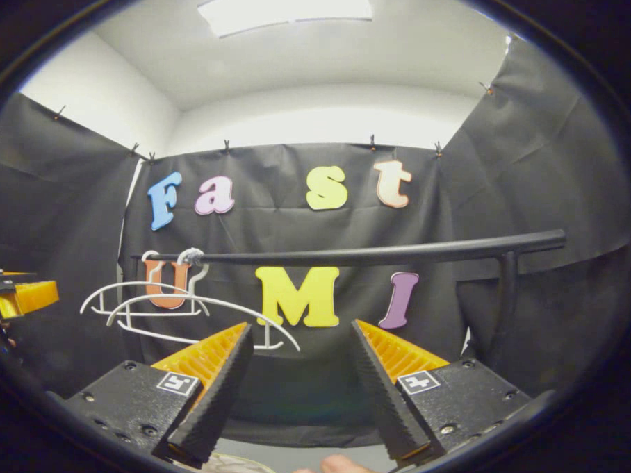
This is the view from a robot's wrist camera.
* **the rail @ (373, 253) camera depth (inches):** 7.6
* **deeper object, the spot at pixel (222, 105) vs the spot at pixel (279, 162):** spot at pixel (222, 105)
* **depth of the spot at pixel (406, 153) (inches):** 46.4
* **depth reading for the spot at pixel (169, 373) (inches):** 2.4
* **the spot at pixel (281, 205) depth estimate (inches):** 41.5
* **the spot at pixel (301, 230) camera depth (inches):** 39.7
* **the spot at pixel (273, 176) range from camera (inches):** 43.1
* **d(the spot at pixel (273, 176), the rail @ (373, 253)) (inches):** 39.7
